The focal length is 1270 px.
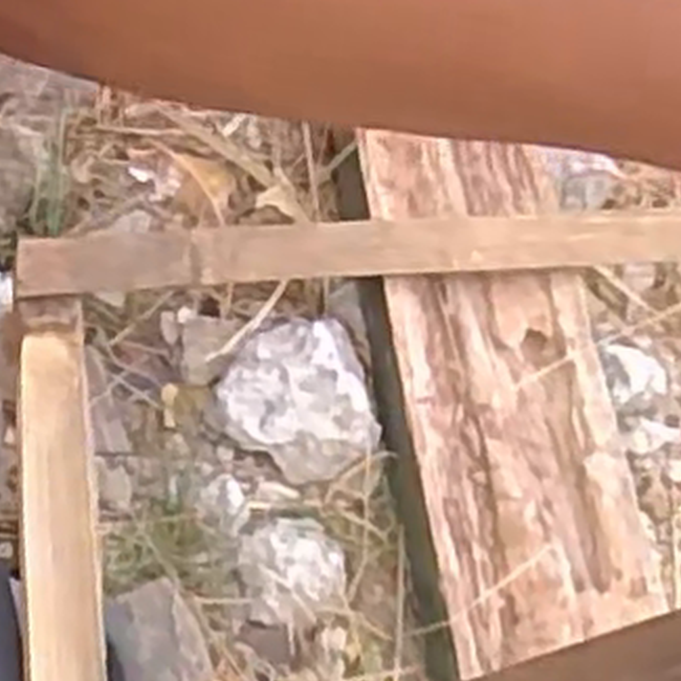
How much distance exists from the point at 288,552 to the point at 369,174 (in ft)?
0.69

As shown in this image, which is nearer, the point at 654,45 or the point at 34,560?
the point at 654,45

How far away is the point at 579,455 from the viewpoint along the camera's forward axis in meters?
0.66

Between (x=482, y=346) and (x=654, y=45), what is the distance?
500 mm

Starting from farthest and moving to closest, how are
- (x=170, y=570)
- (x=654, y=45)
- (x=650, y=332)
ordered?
1. (x=650, y=332)
2. (x=170, y=570)
3. (x=654, y=45)

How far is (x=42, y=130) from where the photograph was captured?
2.446 ft

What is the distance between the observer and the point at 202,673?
0.62 metres

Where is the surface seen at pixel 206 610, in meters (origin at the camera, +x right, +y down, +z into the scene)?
(-0.068, 0.135, 0.646)

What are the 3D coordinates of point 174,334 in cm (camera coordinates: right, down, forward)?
(-9.5, -0.4, 72.1)

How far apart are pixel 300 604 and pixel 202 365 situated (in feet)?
0.45

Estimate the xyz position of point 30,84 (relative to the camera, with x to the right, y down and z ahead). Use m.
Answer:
(-0.192, -0.158, 0.763)

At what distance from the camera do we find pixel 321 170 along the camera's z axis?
785mm

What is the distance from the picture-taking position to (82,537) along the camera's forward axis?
1.929ft

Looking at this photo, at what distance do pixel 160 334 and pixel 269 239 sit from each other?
0.10 meters

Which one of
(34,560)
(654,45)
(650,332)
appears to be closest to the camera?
(654,45)

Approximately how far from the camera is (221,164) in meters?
0.77

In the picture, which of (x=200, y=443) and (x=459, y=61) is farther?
(x=200, y=443)

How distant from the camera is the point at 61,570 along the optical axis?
1.907ft

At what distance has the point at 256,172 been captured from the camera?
76.0 cm

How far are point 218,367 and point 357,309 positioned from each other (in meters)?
0.09

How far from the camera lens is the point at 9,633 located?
1.963 feet

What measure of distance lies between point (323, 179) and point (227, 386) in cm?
17.4

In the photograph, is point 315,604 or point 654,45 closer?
point 654,45
